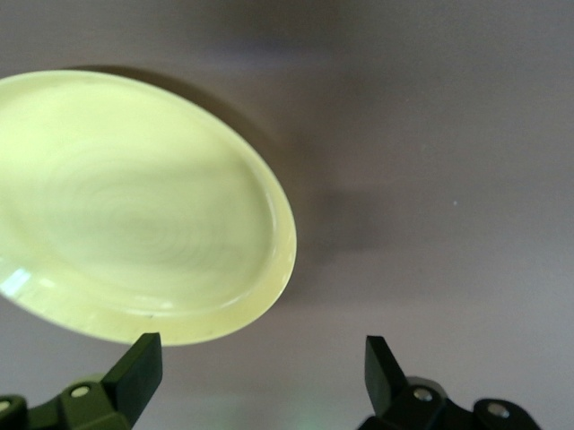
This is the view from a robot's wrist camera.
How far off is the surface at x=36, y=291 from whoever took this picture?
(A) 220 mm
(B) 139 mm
A
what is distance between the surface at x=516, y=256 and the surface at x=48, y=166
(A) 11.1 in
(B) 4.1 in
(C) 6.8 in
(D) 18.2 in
A
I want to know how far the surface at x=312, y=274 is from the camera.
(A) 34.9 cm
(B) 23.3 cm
B
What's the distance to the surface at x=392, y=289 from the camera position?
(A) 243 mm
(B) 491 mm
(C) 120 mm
A
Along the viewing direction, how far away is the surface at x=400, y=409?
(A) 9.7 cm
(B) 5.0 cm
A
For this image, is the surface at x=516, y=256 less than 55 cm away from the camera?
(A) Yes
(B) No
A
